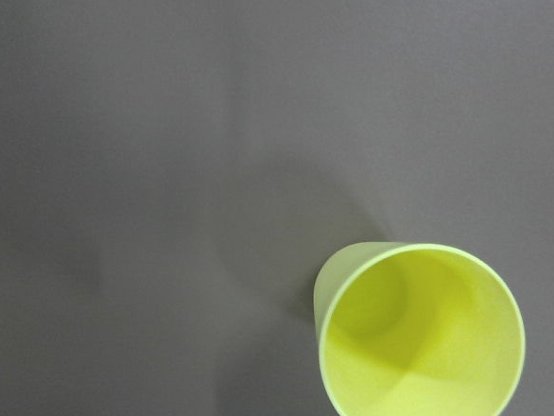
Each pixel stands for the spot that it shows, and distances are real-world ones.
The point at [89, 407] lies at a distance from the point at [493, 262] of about 0.228 m.
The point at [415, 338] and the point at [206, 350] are 0.106 m apart.
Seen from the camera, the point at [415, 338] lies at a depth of 0.214 m.
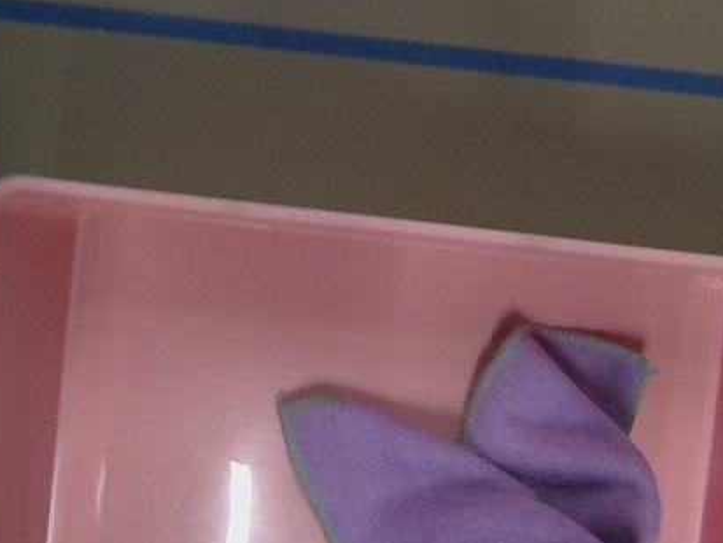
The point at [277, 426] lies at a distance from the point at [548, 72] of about 0.206 m.
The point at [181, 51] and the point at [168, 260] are 0.094 m apart.
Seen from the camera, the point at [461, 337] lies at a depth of 0.382 m.
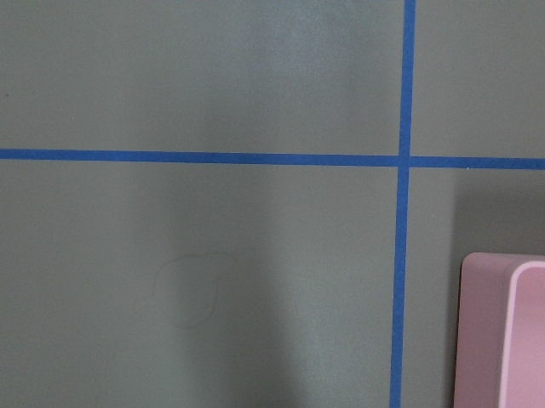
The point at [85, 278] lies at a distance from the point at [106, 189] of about 0.088 m.
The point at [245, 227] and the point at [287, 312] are 0.089 m apart.
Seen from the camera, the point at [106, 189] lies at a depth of 0.377 m.
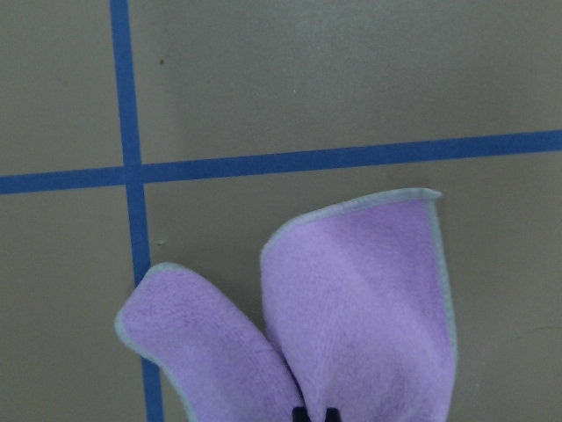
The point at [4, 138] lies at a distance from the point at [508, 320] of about 0.284 m.
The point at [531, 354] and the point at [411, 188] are 0.104 m apart.
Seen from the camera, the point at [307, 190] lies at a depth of 0.210 m.
